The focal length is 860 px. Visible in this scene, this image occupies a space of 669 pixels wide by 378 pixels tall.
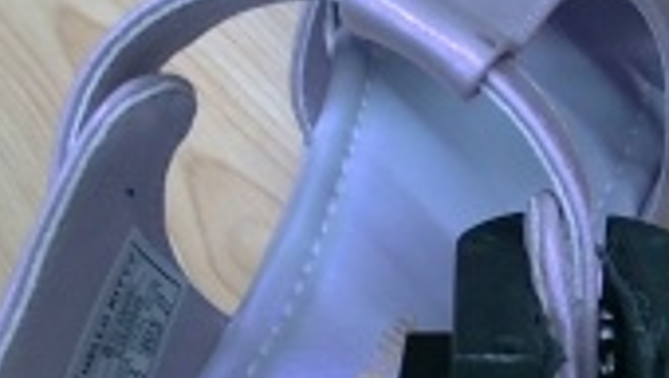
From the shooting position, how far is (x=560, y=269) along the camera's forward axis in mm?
86

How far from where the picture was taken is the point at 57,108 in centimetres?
22.7

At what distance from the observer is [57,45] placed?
23.4 centimetres

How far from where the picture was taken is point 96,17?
235 mm

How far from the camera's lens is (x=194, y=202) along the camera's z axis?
21.0cm

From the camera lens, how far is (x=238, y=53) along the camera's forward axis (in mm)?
223
